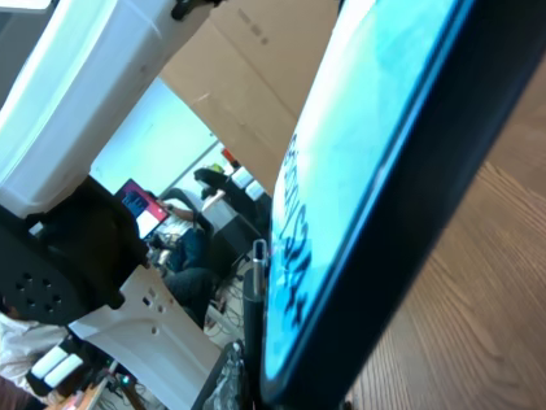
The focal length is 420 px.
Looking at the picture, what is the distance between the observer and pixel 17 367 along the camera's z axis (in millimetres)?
1609

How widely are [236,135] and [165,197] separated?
3.110 m

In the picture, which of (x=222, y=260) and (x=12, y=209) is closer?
(x=12, y=209)

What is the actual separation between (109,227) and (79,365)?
5.170 feet

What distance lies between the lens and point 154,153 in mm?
3710

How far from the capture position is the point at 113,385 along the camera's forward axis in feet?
5.228

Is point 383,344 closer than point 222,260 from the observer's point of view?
Yes

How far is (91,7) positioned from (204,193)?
361.0cm

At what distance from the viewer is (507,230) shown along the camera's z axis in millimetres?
595

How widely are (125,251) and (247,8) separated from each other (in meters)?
0.594

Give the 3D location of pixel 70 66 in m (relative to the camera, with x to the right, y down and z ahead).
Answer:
(-0.106, -0.073, 0.221)

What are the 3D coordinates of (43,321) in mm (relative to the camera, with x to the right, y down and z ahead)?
(-164, 83, 297)

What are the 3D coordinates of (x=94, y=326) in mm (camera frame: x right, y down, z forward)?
(-132, 90, 309)

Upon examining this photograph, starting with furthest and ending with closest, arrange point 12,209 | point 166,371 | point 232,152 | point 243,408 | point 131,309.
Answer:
point 232,152
point 166,371
point 131,309
point 12,209
point 243,408

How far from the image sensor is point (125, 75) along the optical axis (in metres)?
0.221

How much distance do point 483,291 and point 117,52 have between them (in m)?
0.521

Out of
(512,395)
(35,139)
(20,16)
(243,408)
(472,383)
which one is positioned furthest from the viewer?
(20,16)

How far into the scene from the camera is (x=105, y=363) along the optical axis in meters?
1.652

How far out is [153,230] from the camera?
2730mm

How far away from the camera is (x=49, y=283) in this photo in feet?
0.918

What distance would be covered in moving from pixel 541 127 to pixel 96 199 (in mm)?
737

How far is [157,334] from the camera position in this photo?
1.075ft
